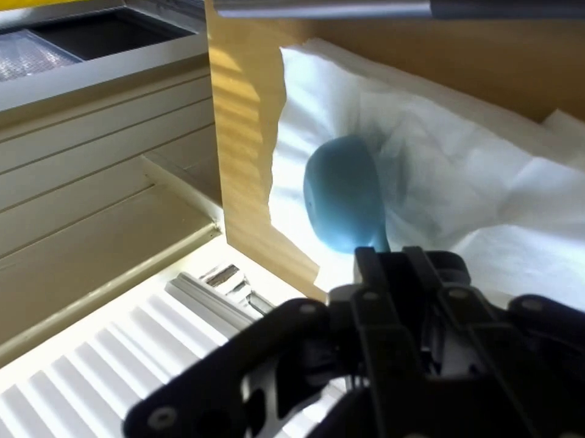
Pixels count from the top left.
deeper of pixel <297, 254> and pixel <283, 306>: Pixel <297, 254>
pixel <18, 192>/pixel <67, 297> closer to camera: Pixel <67, 297>
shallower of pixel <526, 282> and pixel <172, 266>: Pixel <526, 282>
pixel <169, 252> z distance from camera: 519 millimetres
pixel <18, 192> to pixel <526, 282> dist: 617 millimetres
